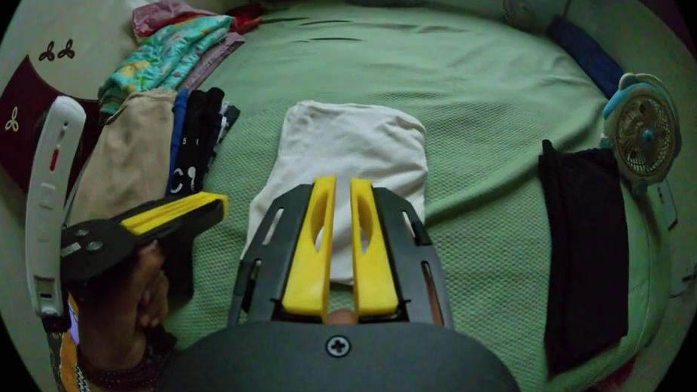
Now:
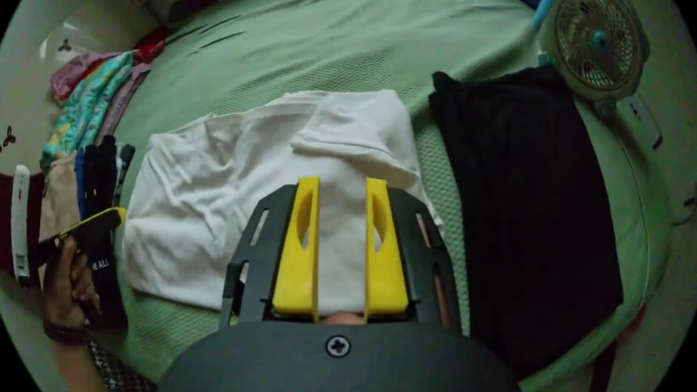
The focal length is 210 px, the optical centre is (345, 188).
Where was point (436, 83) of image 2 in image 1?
[544, 148]
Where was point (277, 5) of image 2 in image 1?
[385, 23]
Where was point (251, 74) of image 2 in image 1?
[383, 85]
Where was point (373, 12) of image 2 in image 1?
[480, 62]
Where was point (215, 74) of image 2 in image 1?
[340, 72]
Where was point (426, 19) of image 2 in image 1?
[522, 82]
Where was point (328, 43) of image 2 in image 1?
[452, 81]
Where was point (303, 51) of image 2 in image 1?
[431, 82]
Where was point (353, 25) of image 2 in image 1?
[467, 71]
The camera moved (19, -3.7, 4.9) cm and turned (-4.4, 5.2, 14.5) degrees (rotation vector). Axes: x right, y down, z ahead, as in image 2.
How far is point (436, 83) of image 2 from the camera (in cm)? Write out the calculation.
Same point in image 1: (544, 148)
Lens distortion: too large to triangulate
Estimated depth ≈ 26.6 cm
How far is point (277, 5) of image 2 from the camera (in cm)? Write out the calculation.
Same point in image 1: (385, 23)
Lens distortion: too large to triangulate
Estimated depth ≈ 62.9 cm
